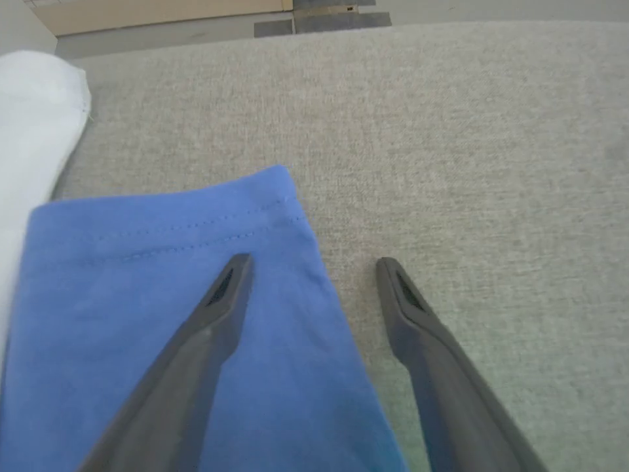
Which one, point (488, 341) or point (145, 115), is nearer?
point (488, 341)

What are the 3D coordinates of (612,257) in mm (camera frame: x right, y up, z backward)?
(95, -7, -103)

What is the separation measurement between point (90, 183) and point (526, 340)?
155mm

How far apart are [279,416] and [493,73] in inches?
5.93

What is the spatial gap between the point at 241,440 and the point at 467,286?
0.08 meters

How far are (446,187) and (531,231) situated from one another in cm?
3.0

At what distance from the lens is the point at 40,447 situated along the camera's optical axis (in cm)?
8.5

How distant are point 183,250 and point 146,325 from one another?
0.03 m

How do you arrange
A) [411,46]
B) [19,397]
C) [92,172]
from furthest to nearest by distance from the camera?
[411,46] > [92,172] > [19,397]

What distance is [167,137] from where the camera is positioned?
12.2 centimetres

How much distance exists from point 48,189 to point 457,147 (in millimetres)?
150

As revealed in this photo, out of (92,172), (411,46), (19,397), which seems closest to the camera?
(19,397)

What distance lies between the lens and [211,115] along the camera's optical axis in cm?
12.6

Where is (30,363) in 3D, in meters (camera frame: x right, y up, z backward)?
(-0.086, -0.039, -0.092)

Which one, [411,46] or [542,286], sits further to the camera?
[411,46]

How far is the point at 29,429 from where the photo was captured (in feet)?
0.28

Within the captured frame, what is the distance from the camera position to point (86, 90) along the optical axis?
123 millimetres

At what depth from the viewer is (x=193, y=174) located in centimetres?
11.6

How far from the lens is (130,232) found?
0.350 feet

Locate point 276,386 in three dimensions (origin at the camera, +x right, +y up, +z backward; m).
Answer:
(-0.011, -0.043, -0.092)

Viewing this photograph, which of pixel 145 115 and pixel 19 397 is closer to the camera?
pixel 19 397

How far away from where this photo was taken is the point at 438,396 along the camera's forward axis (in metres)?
0.07

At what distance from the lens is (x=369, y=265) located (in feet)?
0.34
